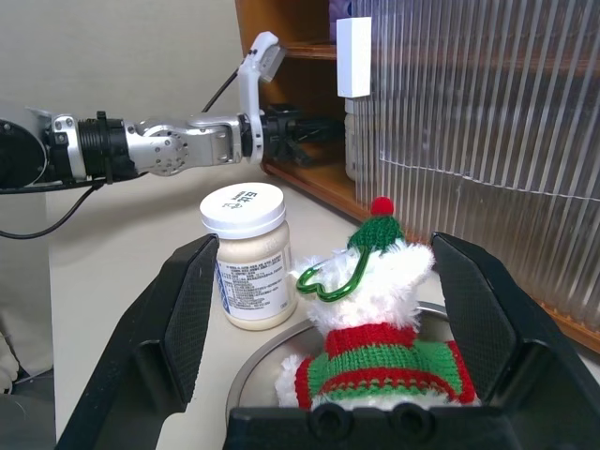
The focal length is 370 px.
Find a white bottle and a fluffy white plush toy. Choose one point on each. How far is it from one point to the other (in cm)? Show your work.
White bottle: at (245, 213), depth ≈ 24.4 cm
Fluffy white plush toy: at (373, 363), depth ≈ 16.3 cm
Offset across the image ≈ 9.6 cm
Depth offset = 24.4 − 16.3 = 8.1 cm
Total distance = √(offset across the image² + depth offset²) = √(9.6² + 8.1²) = 12.6 cm
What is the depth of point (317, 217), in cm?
41.2
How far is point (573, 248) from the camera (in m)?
0.221
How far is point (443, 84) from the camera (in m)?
0.250
